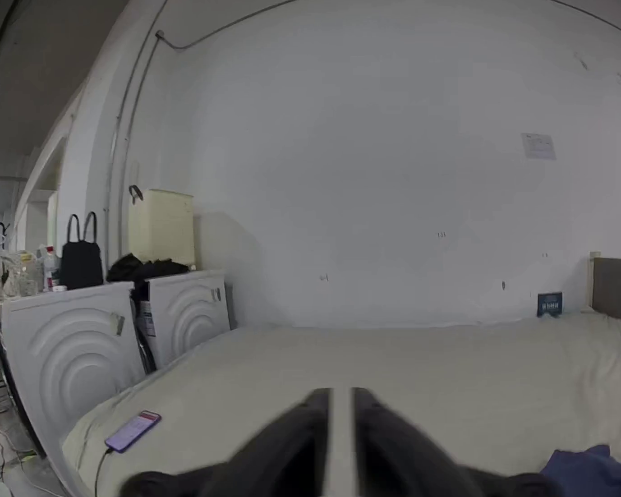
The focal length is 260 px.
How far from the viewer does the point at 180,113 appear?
1.943 m

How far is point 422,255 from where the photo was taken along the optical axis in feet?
4.066

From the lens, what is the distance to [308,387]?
629 mm

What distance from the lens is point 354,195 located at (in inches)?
54.10

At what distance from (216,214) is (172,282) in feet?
2.298

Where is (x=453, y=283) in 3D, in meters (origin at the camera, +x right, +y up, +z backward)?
(0.741, -0.172, -1.176)

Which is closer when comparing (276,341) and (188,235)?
(276,341)

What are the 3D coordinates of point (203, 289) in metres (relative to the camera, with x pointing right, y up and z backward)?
(-0.598, -0.215, -1.342)

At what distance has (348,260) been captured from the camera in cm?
137.4

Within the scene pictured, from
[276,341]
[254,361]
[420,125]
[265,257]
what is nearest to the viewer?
[254,361]

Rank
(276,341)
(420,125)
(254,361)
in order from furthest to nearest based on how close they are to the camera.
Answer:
1. (420,125)
2. (276,341)
3. (254,361)

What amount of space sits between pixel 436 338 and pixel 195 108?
2.391m

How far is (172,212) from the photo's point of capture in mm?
1451

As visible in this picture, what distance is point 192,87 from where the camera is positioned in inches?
76.08

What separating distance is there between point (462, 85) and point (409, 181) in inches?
29.46

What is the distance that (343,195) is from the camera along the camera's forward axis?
1395 mm

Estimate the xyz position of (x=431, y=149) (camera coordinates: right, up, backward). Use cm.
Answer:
(64.1, 56.1, -123.6)

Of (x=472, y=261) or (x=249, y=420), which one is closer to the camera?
(x=249, y=420)

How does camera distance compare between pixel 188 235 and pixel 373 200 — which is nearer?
pixel 373 200

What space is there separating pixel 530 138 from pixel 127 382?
233.1 cm

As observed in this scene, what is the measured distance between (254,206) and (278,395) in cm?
121.8

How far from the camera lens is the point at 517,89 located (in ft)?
3.434

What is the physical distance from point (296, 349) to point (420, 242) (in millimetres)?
819
